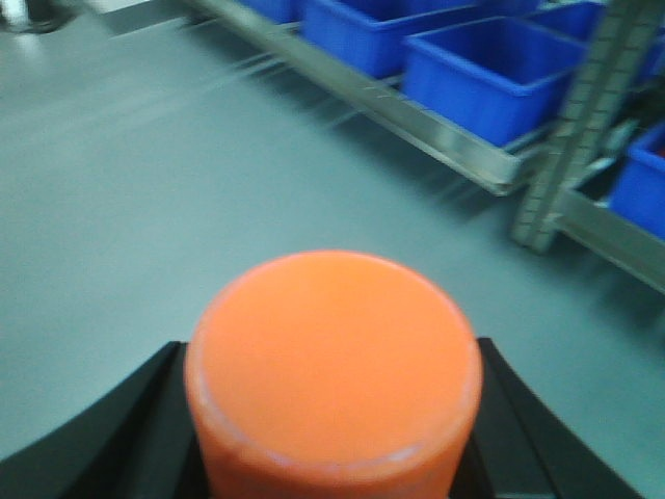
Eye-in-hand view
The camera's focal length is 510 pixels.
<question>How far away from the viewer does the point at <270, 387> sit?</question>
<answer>Approximately 80 millimetres.</answer>
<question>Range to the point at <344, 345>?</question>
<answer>86 millimetres, roughly.</answer>
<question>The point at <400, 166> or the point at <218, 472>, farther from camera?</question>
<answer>My answer is the point at <400, 166>.</answer>
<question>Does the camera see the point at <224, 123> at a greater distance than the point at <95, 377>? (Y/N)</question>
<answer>Y</answer>
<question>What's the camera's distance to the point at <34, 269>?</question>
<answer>1360 millimetres.</answer>
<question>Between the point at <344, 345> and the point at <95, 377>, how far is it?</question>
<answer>The distance is about 1228 millimetres.</answer>
